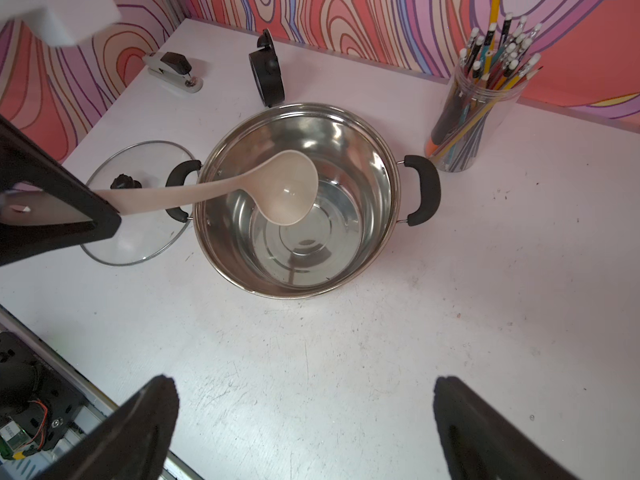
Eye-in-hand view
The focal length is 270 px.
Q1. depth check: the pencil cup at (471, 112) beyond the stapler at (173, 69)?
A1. No.

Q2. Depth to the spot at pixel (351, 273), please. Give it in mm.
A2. 306 millimeters.

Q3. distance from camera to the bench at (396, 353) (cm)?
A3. 37.5 centimeters.

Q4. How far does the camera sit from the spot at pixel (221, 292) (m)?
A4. 0.426 meters.

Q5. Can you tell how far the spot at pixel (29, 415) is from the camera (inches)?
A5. 14.3 inches.

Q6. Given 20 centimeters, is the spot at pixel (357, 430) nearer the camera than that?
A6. No.

